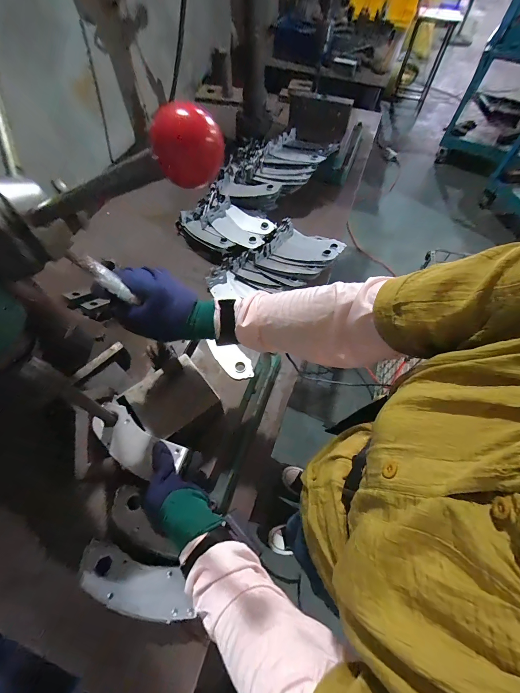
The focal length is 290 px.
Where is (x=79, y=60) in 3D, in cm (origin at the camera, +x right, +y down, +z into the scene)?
(-67.5, -107.0, 108.5)

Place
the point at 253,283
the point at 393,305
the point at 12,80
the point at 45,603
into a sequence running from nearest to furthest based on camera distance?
1. the point at 393,305
2. the point at 45,603
3. the point at 253,283
4. the point at 12,80

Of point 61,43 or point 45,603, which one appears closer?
point 45,603

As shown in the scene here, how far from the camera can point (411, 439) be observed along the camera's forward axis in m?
0.238

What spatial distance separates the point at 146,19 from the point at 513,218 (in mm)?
2326

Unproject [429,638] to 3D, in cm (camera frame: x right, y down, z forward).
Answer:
(9.8, 16.9, 16.8)

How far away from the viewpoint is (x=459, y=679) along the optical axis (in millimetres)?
146

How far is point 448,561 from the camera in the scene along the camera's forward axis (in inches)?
7.01

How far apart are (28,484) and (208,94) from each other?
61.81 inches

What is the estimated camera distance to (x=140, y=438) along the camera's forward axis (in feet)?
1.531

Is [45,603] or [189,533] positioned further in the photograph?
[45,603]

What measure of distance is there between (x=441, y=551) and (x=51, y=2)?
1.639 m

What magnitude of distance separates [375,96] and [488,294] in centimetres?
203.8

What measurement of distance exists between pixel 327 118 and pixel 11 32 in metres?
1.007

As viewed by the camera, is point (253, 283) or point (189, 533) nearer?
point (189, 533)

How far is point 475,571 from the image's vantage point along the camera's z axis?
0.542 feet

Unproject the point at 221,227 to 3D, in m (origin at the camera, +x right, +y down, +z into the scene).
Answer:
(-0.114, -0.349, 0.851)

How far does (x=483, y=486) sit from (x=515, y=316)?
0.121 meters

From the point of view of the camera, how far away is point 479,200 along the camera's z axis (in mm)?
2037

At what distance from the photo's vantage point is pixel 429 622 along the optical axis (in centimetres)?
17.3

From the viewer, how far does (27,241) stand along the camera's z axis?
9.03 inches

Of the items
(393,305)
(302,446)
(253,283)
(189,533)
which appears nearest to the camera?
(393,305)

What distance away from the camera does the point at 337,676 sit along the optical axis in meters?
0.230
